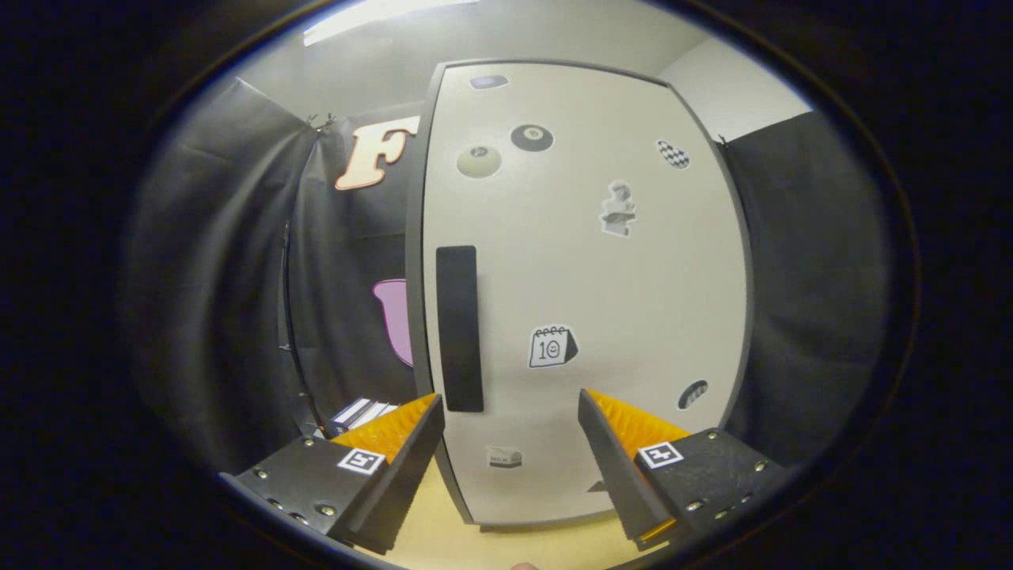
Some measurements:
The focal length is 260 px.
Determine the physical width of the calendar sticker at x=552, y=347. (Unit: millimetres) It's about 41 mm across.
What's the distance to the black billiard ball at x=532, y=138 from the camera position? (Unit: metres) Estimated at 0.21 m.
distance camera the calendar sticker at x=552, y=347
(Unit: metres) The depth is 0.22 m.
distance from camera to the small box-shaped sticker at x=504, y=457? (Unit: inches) Its depth is about 9 in.
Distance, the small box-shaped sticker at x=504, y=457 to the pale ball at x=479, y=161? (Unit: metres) Roughly 0.34 m in a straight line.
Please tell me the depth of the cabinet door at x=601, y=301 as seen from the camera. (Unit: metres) Estimated at 0.22 m.
